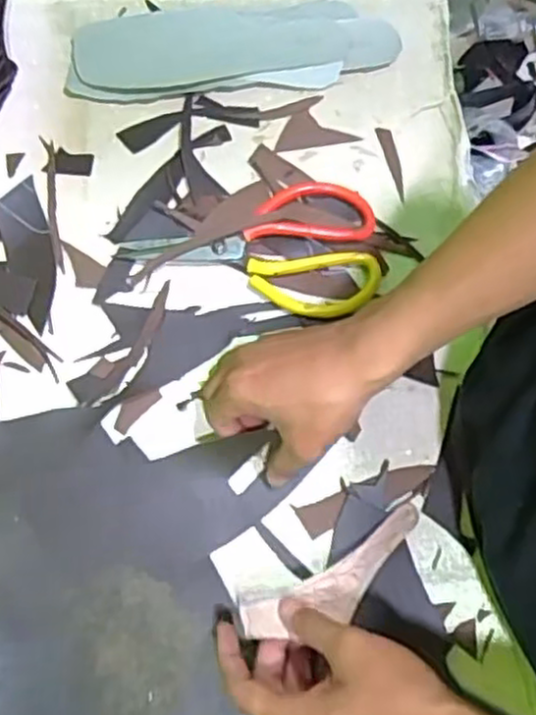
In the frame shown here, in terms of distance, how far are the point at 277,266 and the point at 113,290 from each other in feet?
0.440

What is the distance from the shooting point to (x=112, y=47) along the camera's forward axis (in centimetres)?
62.1

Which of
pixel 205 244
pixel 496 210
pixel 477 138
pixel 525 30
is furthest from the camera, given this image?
pixel 525 30

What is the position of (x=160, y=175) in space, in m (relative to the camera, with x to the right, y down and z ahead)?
(-0.093, -0.157, 0.617)

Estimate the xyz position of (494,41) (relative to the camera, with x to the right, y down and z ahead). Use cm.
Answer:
(46.1, -64.3, 147.8)

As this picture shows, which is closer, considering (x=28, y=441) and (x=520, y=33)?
(x=28, y=441)

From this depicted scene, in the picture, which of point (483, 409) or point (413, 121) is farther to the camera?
point (413, 121)

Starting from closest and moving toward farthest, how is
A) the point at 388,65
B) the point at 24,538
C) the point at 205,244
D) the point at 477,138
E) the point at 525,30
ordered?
the point at 24,538, the point at 205,244, the point at 388,65, the point at 477,138, the point at 525,30

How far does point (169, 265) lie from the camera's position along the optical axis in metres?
0.589

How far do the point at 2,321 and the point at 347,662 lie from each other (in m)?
0.345

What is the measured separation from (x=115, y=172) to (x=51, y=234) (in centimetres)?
7.9

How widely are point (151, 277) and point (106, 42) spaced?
22.3cm

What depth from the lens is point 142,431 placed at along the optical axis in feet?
1.821

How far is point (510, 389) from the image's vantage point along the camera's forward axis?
0.455 metres

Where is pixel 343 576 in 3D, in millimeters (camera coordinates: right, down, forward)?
(49, 144, 517)

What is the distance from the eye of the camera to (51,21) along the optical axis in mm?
660

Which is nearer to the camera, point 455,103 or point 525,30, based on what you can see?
point 455,103

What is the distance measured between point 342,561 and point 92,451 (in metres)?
0.192

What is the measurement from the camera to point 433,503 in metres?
0.557

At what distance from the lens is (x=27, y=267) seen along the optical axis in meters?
0.583

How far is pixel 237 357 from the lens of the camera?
0.506m

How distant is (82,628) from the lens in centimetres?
51.8

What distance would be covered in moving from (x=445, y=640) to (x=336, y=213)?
0.323m
